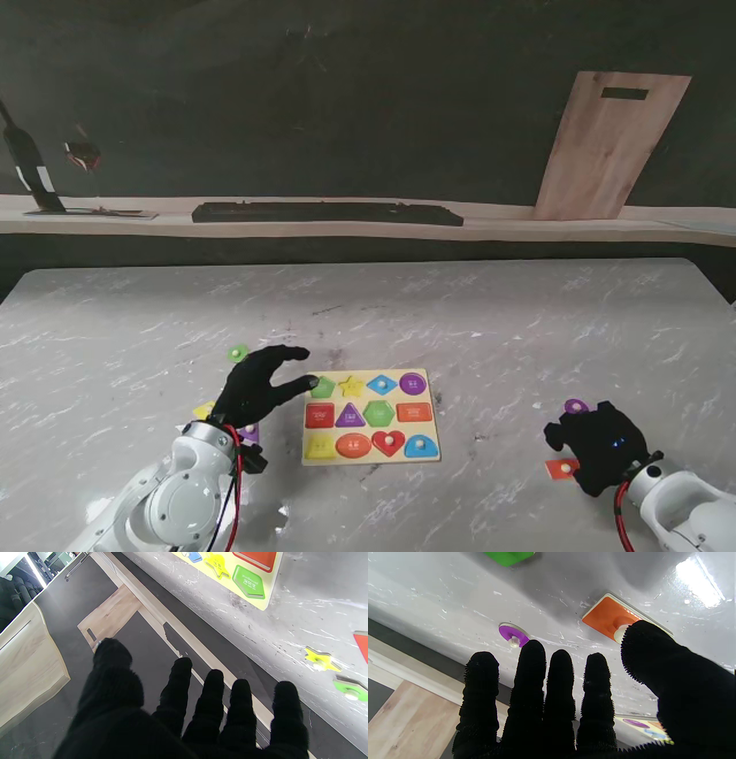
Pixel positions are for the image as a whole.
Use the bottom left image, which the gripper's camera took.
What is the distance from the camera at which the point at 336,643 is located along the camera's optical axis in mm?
153

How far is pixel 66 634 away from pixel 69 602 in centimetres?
15.5

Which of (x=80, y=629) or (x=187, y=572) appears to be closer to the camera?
(x=187, y=572)

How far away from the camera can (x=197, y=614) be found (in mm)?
476

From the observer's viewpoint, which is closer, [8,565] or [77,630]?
[77,630]

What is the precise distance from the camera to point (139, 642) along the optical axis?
1.870 feet

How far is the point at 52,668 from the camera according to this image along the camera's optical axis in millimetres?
603

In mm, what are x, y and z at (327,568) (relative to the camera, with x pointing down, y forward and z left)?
(-59, 108, -100)

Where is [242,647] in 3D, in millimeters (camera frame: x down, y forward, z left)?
(-14, 377, -137)

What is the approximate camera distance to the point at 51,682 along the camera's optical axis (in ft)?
1.92

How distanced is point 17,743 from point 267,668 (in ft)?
2.83

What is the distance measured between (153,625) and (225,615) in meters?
0.33

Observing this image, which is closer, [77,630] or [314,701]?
[314,701]

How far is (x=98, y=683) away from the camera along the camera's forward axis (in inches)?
2.50

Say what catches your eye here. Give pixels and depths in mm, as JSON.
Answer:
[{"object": "yellow star", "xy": [320, 658], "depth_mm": 189}, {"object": "green pentagon", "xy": [248, 582], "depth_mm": 180}]

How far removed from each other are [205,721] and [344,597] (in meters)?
0.14

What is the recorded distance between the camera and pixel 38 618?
2.266 ft

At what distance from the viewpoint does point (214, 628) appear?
1.400 feet
